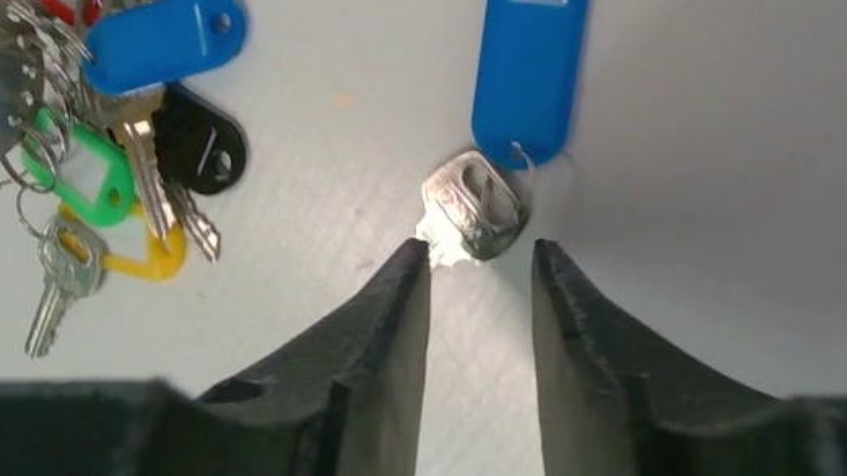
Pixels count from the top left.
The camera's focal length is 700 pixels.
How far is the blue-tagged key at x=168, y=41 displaced sideways from the gripper fingers? Answer in inches. Answer in JSON. Use signs: + is right. Answer: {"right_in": -3.2}
Identify whether the green tag at x=95, y=187 is left or right of the gripper in the image. Answer in JSON. Answer: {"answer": "left"}
How much reach is still needed along the approach axis to get level with the blue-tagged key at x=168, y=41? Answer in inches. Answer in JSON. Answer: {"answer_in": 2.4}
What distance separates the green tag at x=95, y=187 from the camera? Answer in inches. Answer in JSON. Answer: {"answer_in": 7.9}
